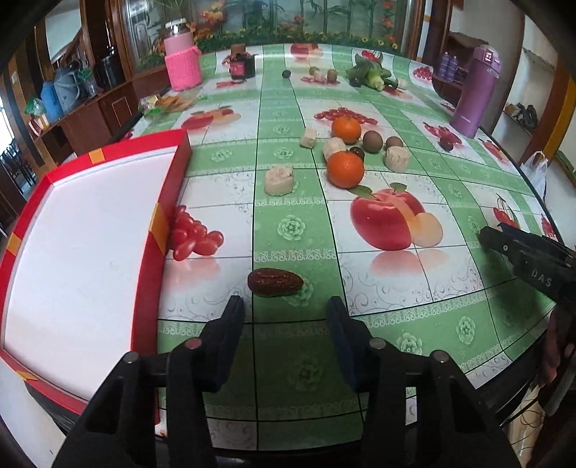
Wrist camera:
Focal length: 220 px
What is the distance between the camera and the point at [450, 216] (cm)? roughly 18cm
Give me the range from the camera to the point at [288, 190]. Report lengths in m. roughly 0.18m
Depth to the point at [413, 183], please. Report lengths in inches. roughly 8in
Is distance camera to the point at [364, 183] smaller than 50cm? yes
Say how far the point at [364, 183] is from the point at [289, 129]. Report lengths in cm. roughly 12cm
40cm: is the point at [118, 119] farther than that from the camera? yes
